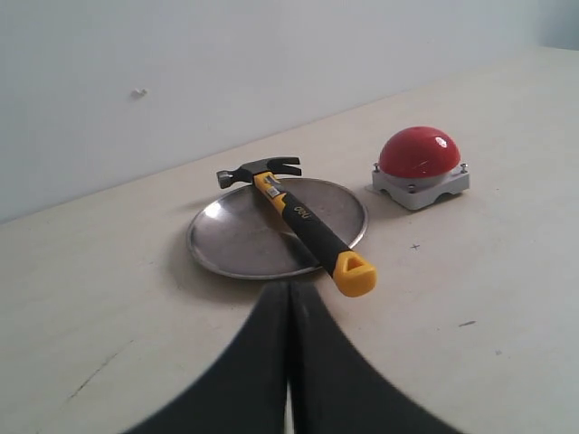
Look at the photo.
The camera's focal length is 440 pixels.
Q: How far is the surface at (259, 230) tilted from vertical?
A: 88°
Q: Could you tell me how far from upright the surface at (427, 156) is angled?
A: 42°
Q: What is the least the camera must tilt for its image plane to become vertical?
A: 32°
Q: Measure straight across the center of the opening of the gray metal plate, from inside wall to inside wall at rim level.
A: 7.3 inches
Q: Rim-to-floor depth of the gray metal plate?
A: 0.6 inches
